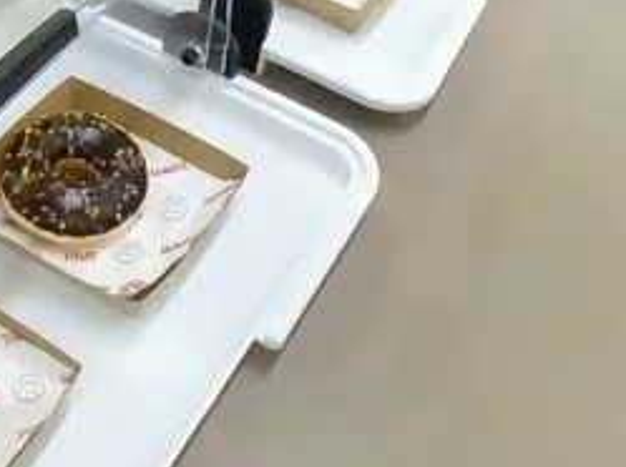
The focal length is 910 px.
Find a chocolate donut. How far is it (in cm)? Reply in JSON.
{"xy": [71, 177], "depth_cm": 55.0}
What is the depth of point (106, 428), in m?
0.498
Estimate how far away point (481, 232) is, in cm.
61.5
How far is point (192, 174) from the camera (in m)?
0.589
